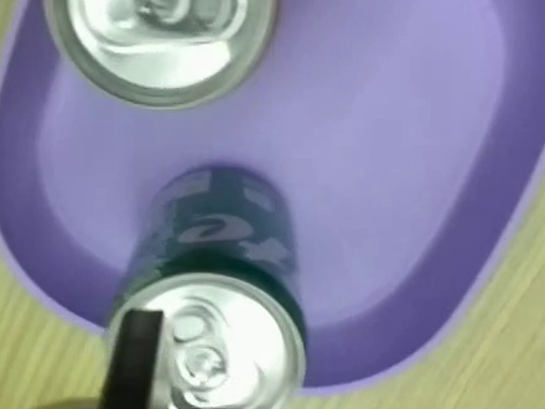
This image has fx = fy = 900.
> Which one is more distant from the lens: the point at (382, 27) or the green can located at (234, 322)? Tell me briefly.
The point at (382, 27) lies farther out.
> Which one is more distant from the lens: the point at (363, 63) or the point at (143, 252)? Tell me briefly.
The point at (363, 63) lies farther out.
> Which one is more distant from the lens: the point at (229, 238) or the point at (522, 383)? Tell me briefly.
The point at (522, 383) lies farther out.
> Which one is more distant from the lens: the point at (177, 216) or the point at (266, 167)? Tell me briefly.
The point at (266, 167) lies farther out.
